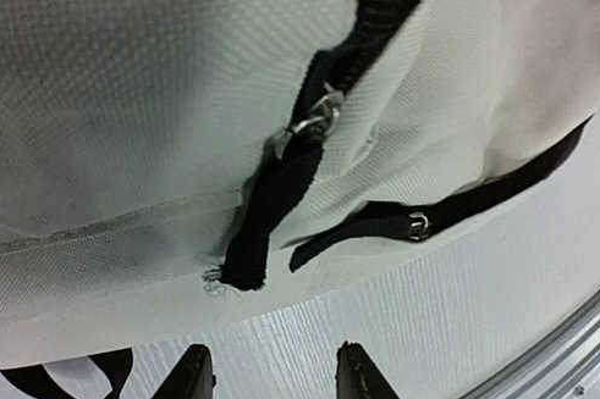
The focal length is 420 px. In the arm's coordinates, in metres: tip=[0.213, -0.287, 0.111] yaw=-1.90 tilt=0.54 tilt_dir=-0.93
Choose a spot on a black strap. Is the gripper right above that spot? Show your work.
Black strap: at (474, 199)
Spot straight below the gripper: (208, 251)
Error right in the picture ≈ 0.085 m
Error up in the picture ≈ 0.031 m
Picture right, in the arm's axes = (cos(yaw), sin(yaw)) = (cos(-1.90), sin(-1.90)) = (-0.323, -0.946)
Picture up, in the arm's axes = (-sin(yaw), cos(yaw)) = (0.946, -0.323)
Move = error right × picture right + error up × picture up = 0.085 × (-0.323, -0.946) + 0.031 × (0.946, -0.323) = (0.002, -0.090) m
Target = tip + move = (0.213, -0.287) + (0.002, -0.090) = (0.215, -0.377) m
Distance to move = √(0.002² + (-0.090)²) = 0.090 m
Lined up (within 0.02 m)? 0.090 ≥ 0.02, so no
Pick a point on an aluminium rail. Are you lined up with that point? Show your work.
Aluminium rail: at (584, 353)
Spot straight below the gripper: (208, 251)
Error right in the picture ≈ 0.321 m
Error up in the picture ≈ -0.138 m
Picture right, in the arm's axes = (cos(yaw), sin(yaw)) = (cos(-1.90), sin(-1.90)) = (-0.323, -0.946)
Picture up, in the arm's axes = (-sin(yaw), cos(yaw)) = (0.946, -0.323)
Move = error right × picture right + error up × picture up = 0.321 × (-0.323, -0.946) + (-0.138) × (0.946, -0.323) = (-0.234, -0.259) m
Target = tip + move = (0.213, -0.287) + (-0.234, -0.259) = (-0.021, -0.546) m
Distance to move = √((-0.234)² + (-0.259)²) = 0.349 m
Lined up (within 0.02 m)? 0.349 ≥ 0.02, so no
